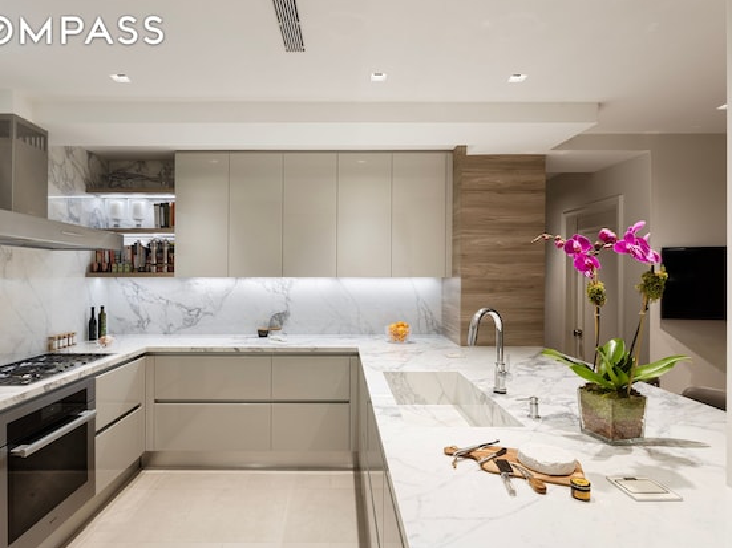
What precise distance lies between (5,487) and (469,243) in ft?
10.1

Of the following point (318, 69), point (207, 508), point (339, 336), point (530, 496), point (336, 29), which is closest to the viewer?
point (530, 496)

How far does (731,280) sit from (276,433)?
9.77 ft

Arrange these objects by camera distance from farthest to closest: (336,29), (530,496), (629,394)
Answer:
1. (336,29)
2. (629,394)
3. (530,496)

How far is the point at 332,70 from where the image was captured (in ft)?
8.01

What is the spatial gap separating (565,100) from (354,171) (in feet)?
5.26

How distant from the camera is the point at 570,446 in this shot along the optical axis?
1.46 meters

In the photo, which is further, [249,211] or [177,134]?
[249,211]

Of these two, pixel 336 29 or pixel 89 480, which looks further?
pixel 89 480

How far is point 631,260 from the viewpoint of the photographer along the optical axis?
390 centimetres

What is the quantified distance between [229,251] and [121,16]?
2049 millimetres

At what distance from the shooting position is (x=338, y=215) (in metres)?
3.84

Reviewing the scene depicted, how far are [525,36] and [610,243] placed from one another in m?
1.14

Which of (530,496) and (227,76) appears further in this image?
(227,76)

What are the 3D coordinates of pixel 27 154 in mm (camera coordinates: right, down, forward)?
(-1936, -683, 2675)

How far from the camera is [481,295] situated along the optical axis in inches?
144

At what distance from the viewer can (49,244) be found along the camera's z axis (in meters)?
2.81

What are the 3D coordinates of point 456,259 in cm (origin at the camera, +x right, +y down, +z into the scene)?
(71, -11, 378)

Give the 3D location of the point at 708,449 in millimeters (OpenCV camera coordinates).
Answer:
(1015, 520, 1456)

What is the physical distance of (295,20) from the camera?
1948 mm

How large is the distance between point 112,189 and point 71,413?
1933mm

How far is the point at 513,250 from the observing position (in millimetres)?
3679

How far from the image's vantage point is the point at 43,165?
2.81 m
